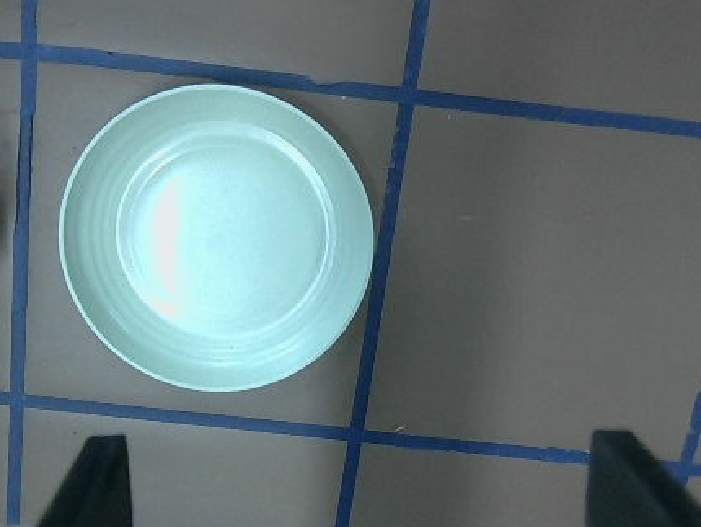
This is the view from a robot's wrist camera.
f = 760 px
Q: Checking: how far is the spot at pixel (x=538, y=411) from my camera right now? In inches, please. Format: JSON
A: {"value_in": 21.5}
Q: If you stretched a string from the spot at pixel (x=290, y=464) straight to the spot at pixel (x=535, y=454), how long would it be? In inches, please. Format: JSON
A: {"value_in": 6.9}
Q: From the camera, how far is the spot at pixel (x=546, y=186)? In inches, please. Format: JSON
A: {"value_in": 19.8}
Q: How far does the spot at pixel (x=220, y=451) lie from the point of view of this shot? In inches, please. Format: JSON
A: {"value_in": 21.1}
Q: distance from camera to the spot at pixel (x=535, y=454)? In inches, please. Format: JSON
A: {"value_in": 21.8}
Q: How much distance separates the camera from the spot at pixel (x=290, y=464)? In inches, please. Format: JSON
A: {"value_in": 21.4}
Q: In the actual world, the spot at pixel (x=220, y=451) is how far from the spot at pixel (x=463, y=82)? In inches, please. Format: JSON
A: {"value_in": 11.8}
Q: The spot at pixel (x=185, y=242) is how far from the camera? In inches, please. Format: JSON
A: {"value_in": 19.2}
